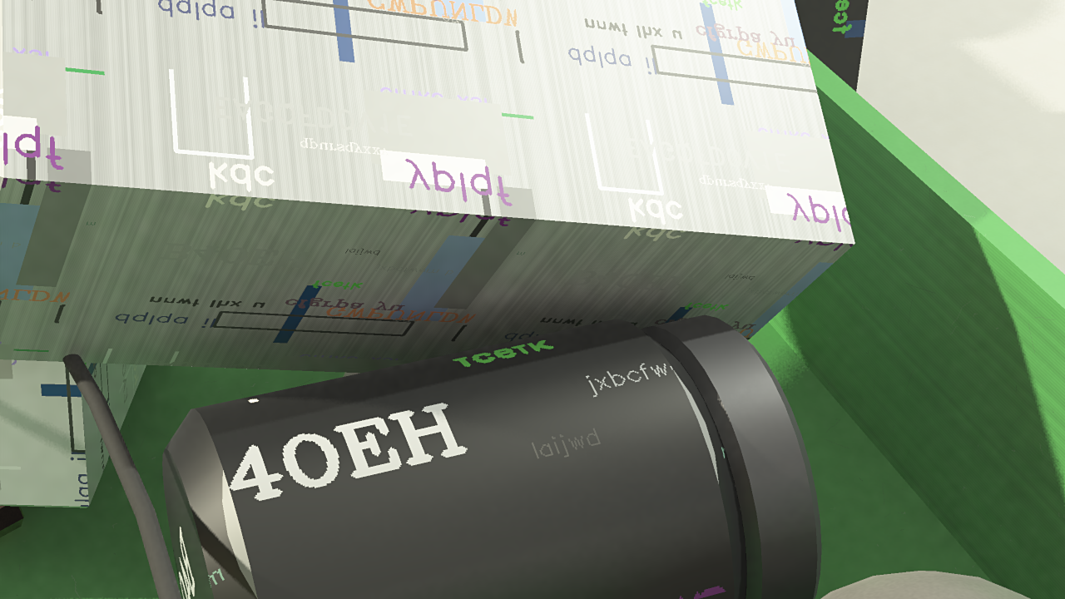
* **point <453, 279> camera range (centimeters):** 32.0
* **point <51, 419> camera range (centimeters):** 33.8
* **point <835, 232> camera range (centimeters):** 33.0
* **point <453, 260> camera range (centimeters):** 31.3
